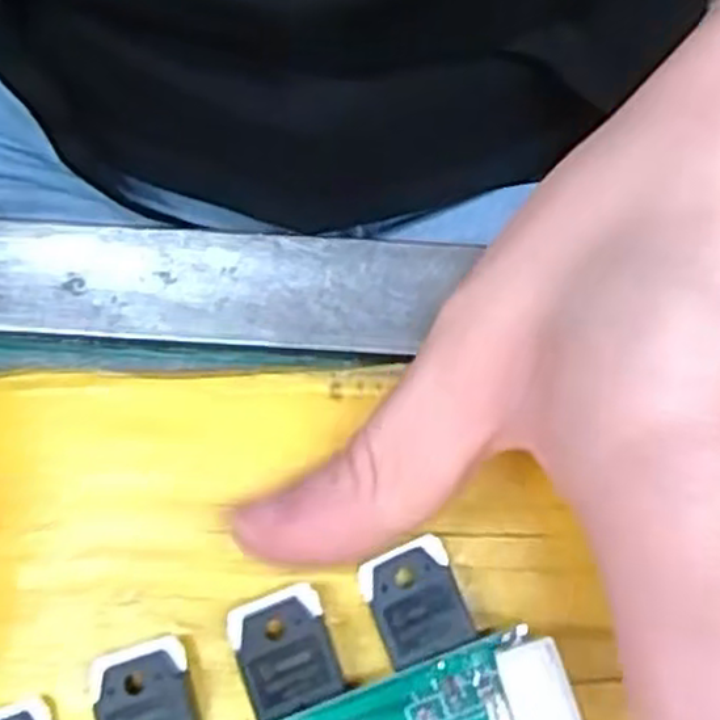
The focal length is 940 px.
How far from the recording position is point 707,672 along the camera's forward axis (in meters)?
0.11

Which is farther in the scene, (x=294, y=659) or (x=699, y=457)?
(x=294, y=659)

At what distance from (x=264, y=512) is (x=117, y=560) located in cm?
3.4

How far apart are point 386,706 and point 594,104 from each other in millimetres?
229

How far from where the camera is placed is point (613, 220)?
13.9 cm

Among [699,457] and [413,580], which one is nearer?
[699,457]

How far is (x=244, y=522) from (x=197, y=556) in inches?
0.74

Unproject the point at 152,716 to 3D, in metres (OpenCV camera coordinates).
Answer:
(-0.033, 0.057, 0.166)

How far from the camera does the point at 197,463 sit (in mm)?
182

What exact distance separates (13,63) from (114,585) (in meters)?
0.23

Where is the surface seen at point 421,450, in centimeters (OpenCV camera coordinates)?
(1.0, 1.4, 15.5)

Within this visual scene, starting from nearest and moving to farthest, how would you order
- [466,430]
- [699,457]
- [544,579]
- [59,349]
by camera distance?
[699,457] < [466,430] < [544,579] < [59,349]

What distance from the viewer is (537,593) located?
0.17 m

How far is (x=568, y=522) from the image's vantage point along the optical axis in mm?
170

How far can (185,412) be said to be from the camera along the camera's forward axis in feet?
0.60

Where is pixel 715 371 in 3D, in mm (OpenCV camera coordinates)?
(46, 2, 118)

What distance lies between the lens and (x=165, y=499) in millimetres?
181

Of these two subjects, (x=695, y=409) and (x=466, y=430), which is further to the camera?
(x=466, y=430)

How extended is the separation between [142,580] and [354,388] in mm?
50

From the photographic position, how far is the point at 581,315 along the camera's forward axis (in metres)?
0.13

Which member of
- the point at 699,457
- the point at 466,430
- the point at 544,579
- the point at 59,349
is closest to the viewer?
the point at 699,457

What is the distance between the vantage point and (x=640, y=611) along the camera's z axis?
11.3 cm

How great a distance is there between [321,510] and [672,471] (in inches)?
2.46
